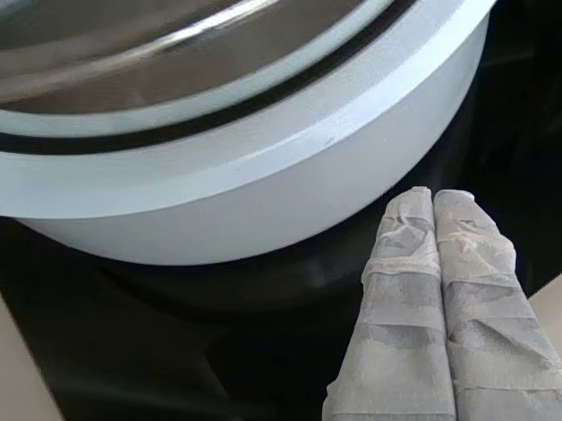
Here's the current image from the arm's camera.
Operator: Which has the larger depth value, pixel (63, 77) or pixel (63, 302)?
A: pixel (63, 302)
B: pixel (63, 77)
Robot: A: pixel (63, 302)
Operator: If I drew a straight line from pixel (63, 302) to pixel (289, 328), how long would it be?
A: 4 cm
B: 7 cm
C: 21 cm
D: 12 cm
Robot: D: 12 cm
Operator: Range to pixel (250, 349)?
A: 7 cm
B: 63 cm
C: 30 cm
D: 14 cm
Robot: C: 30 cm
